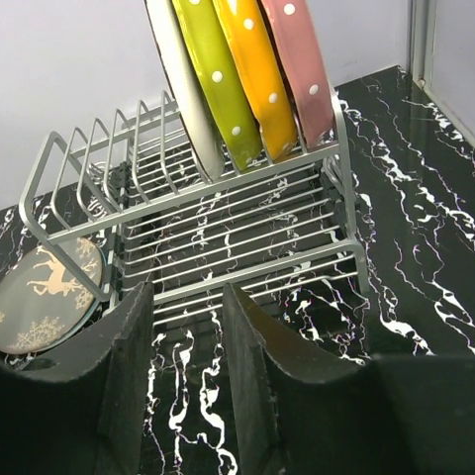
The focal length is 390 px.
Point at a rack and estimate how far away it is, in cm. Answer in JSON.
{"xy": [270, 228], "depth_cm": 55.6}
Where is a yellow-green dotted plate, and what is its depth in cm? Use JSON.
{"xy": [206, 45], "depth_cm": 24.9}
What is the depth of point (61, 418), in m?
0.05
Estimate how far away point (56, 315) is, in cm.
58.6
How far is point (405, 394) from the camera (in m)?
0.03
